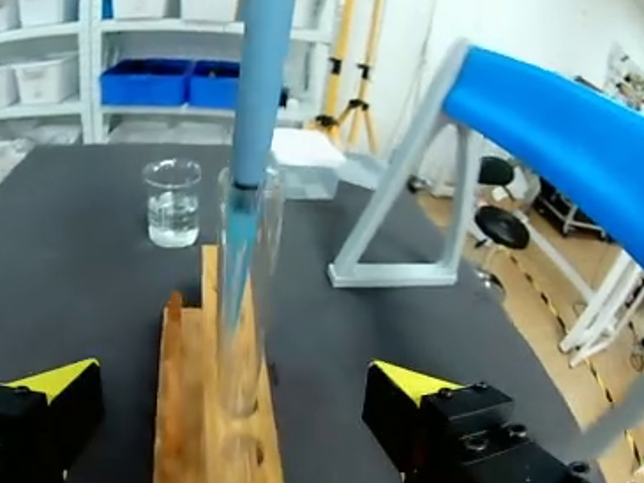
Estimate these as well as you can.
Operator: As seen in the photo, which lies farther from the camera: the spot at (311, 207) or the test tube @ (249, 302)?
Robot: spot at (311, 207)
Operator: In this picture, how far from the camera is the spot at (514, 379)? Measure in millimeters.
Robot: 332
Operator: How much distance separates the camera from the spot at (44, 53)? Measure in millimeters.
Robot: 1571
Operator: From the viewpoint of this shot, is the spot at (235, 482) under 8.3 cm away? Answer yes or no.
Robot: No
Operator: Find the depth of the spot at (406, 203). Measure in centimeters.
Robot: 60.8
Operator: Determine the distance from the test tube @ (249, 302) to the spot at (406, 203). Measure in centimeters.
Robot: 51.5
